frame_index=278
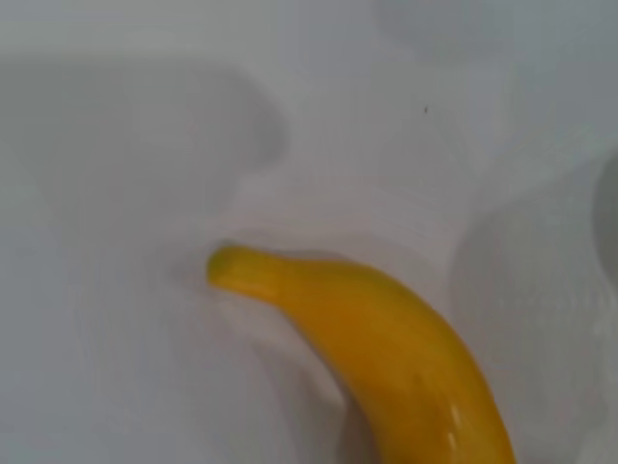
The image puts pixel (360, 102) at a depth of 21.1cm.
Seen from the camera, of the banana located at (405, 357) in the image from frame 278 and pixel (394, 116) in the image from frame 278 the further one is pixel (394, 116) in the image from frame 278.
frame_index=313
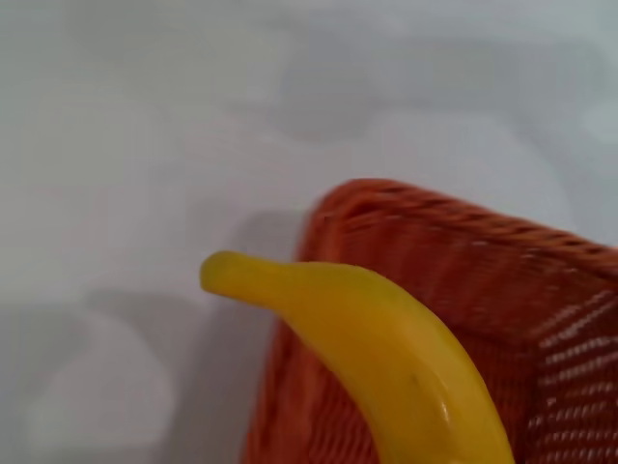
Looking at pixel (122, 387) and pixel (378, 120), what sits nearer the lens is pixel (122, 387).
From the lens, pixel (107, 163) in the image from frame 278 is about 19.1cm away.
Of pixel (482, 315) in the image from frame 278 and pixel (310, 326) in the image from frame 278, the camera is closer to pixel (310, 326) in the image from frame 278.
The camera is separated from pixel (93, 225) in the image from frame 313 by 34.5cm.
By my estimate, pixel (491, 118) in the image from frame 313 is 43.2cm from the camera.
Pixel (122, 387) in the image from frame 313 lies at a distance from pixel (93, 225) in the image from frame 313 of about 9.5cm.
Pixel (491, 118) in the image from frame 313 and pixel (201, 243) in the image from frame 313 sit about 23.2cm from each other.
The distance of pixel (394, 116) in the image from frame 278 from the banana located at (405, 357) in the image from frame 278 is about 8.8cm.
